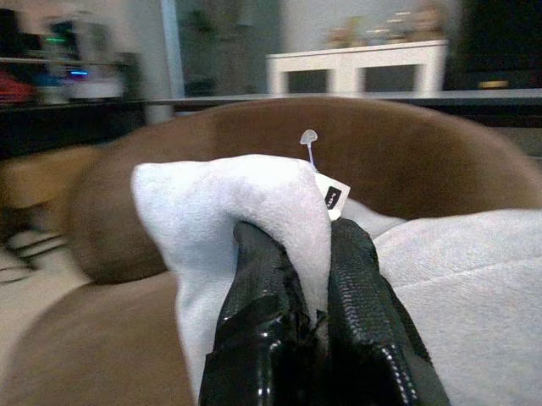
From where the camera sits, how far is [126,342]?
0.509 meters

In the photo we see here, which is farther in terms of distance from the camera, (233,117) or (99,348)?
(233,117)

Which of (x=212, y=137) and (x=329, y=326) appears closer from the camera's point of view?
(x=329, y=326)

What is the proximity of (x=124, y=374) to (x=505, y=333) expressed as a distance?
0.468m

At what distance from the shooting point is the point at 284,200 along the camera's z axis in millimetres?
76

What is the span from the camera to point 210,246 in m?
0.108

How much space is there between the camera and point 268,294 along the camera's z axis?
0.061 metres

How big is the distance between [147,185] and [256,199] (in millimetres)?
62

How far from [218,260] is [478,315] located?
10.3 centimetres

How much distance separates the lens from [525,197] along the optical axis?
1.357ft

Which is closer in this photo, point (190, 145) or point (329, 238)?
point (329, 238)

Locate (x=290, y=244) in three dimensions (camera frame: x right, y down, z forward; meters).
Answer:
(0.004, 0.009, 0.071)

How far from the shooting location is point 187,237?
0.112 metres

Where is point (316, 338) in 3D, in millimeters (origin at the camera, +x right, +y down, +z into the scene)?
(8, 25, 62)

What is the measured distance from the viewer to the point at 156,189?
0.124 meters

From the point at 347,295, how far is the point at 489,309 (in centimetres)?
10.4

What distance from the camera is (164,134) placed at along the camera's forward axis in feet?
2.628
